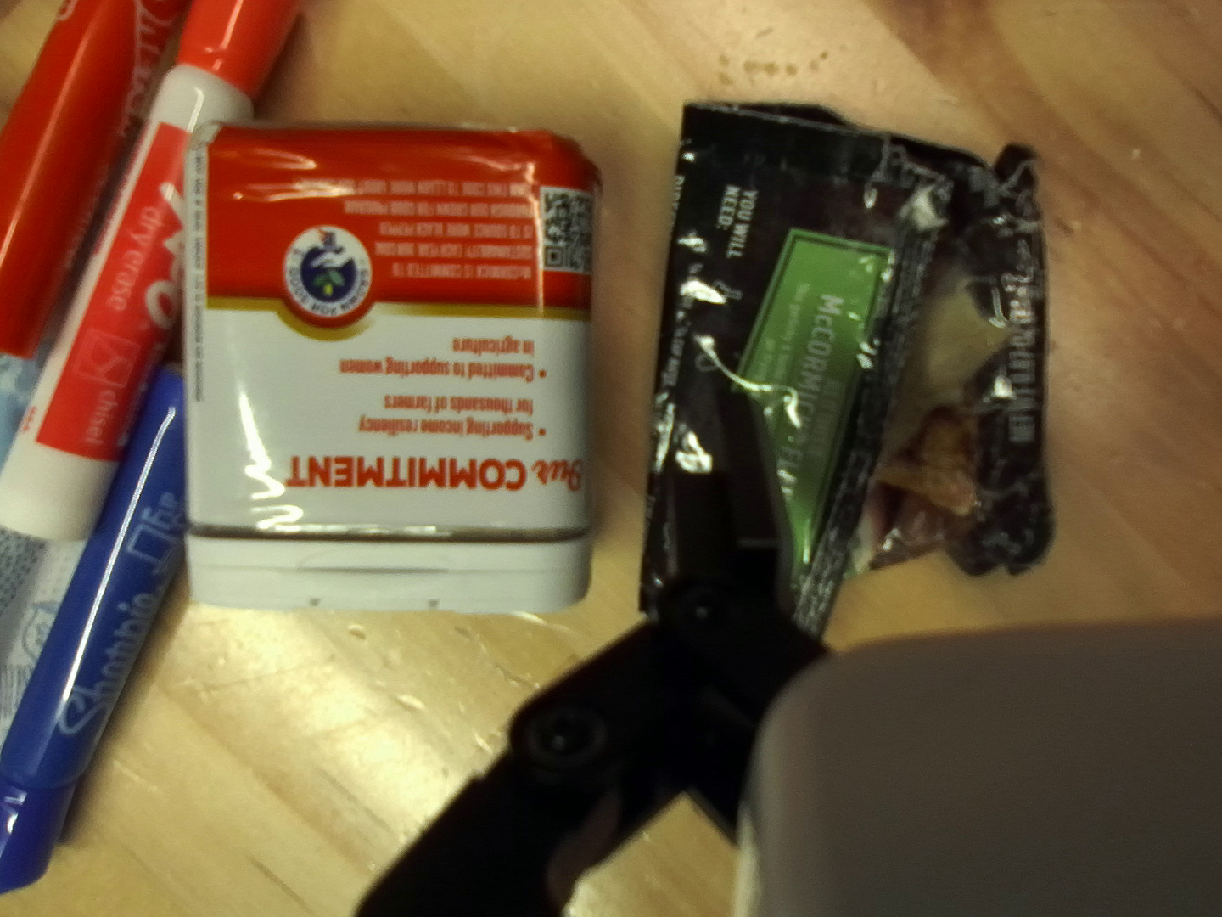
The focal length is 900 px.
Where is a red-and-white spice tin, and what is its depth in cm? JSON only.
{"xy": [395, 365], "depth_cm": 15.0}
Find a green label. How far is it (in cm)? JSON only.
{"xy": [818, 365], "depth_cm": 17.4}
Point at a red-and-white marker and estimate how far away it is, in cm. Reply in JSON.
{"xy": [106, 323], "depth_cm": 16.8}
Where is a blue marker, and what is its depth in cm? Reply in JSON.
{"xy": [90, 678], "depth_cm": 18.4}
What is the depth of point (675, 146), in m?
0.189
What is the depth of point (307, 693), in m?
0.200
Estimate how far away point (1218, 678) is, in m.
0.074
